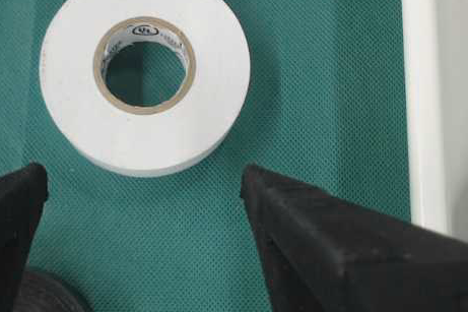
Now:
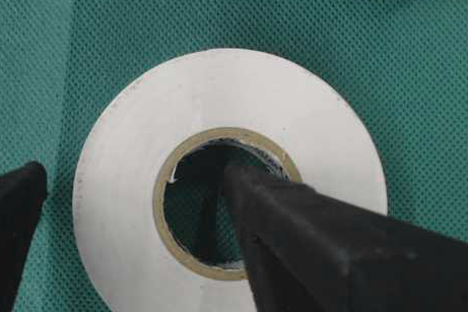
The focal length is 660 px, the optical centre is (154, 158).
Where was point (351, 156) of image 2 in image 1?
[225, 29]
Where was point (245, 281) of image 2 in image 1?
[157, 114]
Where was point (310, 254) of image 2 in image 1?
on the gripper
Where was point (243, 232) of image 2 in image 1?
on the gripper
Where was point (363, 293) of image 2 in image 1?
on the gripper
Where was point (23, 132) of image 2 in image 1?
[7, 38]
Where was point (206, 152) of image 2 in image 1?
[134, 46]
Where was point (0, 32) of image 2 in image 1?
out of view
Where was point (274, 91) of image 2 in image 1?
out of view
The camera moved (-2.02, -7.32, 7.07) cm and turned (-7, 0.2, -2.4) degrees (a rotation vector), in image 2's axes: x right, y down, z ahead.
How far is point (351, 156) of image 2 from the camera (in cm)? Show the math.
Same point in image 1: (225, 29)
Lens distortion: small
Corrected for the turn = (225, 29) rotated by (7, -0.2, 2.4) degrees = (232, -54)
Parallax in y = -54 − 156 = -210 px
Pixels from centre = -54 − 158 = -212 px
Depth = (focal length × move down − pixels from centre × move ahead) / parallax = (660 × (-7.32) − (-212) × 7.07) / (-210) = (-4831.2 − (-1498.84)) / (-210) = -3332.36 / (-210) = 15.9 cm
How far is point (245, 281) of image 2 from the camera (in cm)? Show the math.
Same point in image 1: (157, 114)
Lens distortion: small
Corrected for the turn = (157, 114) rotated by (7, -0.2, 2.4) degrees = (158, 32)
Parallax in y = 32 − 281 = -249 px
Pixels from centre = 32 − 158 = -126 px
Depth = (focal length × move down − pixels from centre × move ahead) / parallax = (660 × (-7.32) − (-126) × 7.07) / (-249) = (-4831.2 − (-890.82)) / (-249) = -3940.38 / (-249) = 15.8 cm
